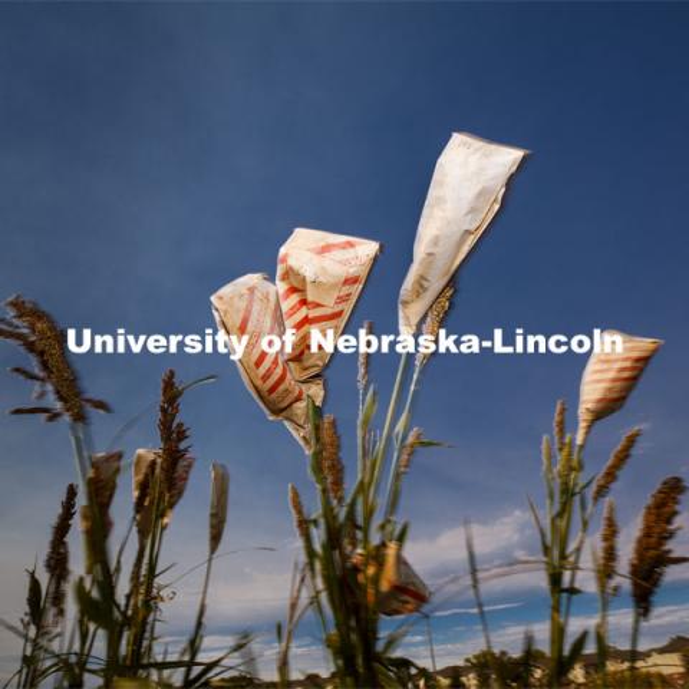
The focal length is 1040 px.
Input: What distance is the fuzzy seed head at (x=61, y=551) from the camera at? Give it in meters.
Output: 1.93 m
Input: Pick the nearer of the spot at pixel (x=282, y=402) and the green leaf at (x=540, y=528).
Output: The green leaf at (x=540, y=528)
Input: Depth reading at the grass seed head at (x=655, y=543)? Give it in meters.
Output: 1.69 m
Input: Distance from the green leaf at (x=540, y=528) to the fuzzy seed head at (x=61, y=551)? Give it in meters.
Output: 0.88 m
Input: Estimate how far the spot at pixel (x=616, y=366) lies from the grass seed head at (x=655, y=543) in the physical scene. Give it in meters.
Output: 0.50 m
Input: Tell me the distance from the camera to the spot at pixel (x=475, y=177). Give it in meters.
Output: 2.04 m
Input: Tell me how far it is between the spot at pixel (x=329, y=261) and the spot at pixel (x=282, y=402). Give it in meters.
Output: 0.31 m
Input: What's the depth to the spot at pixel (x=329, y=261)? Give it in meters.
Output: 2.05 m
